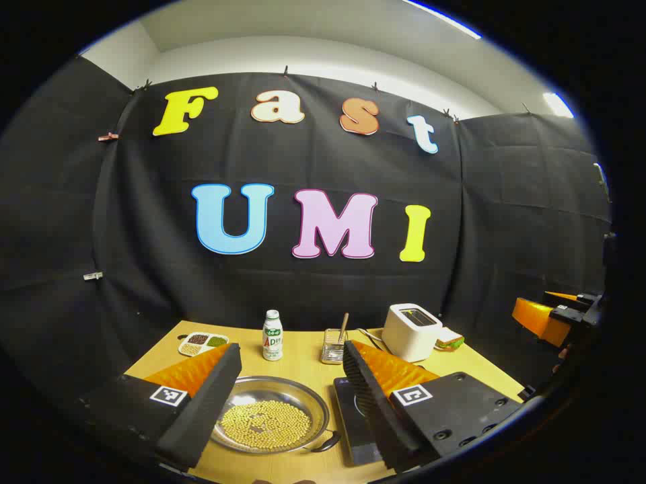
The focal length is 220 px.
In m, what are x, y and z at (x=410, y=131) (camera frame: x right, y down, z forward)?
(0.494, -0.660, 0.941)

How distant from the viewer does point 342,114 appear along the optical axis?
2.842 feet

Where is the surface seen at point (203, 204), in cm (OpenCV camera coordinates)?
(-48.0, -18.1, 76.6)

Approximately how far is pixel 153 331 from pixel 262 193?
0.89 meters

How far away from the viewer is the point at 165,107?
2.121ft

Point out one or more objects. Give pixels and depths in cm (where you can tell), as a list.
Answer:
- white toaster (410, 329): 56.6 cm
- sandwich (449, 341): 61.1 cm
- small white bottle (272, 335): 57.6 cm
- shallow steel pot (269, 413)

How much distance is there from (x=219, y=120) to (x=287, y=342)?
1104 millimetres

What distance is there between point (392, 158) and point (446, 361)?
3.273ft

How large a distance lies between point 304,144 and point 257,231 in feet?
1.57

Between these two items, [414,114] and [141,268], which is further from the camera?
[414,114]

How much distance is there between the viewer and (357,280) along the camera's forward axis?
3.107ft

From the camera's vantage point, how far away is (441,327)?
56.0 centimetres

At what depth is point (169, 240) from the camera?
2.351ft

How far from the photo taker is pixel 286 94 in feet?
2.62

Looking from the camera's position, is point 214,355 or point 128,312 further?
point 128,312

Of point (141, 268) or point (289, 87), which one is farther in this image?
point (289, 87)

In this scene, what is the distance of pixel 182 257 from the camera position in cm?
74.8

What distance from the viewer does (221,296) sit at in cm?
81.0
